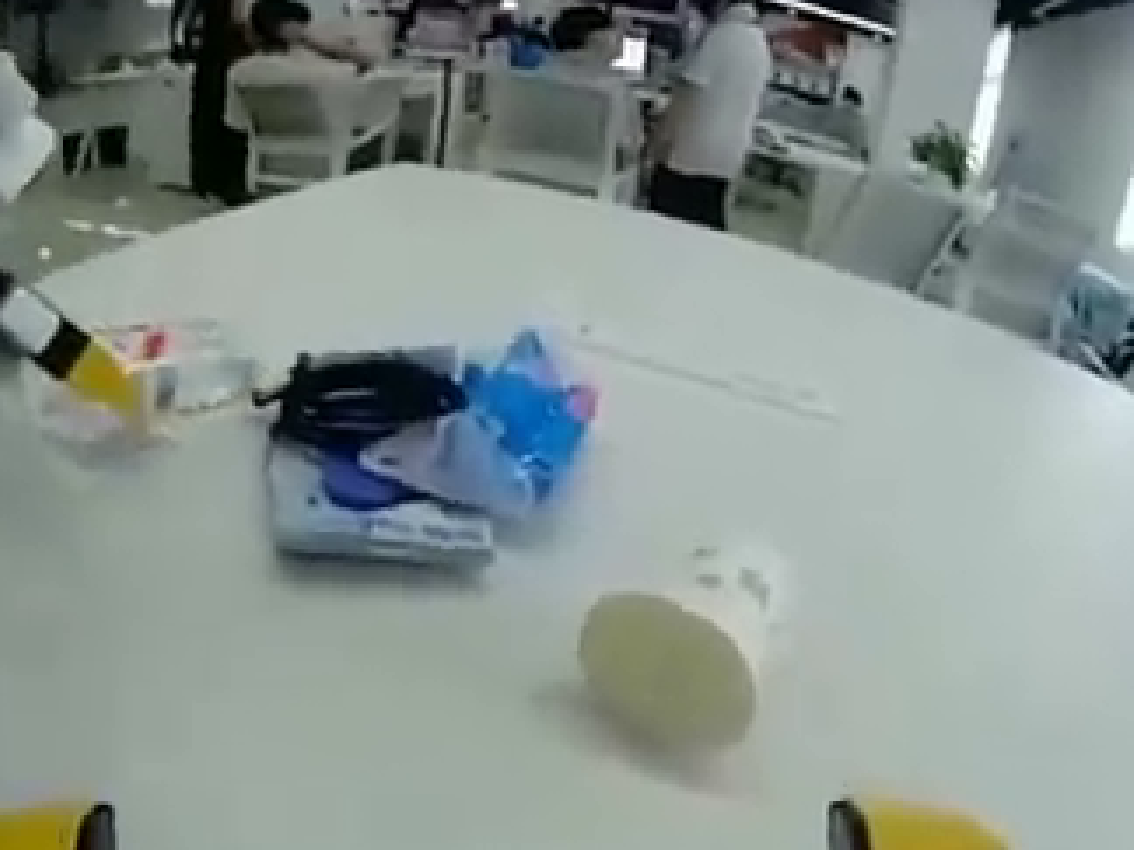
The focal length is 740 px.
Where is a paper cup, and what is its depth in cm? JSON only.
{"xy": [670, 655], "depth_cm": 26.6}
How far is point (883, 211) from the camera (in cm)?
135.6
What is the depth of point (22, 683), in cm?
26.4
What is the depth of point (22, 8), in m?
4.352
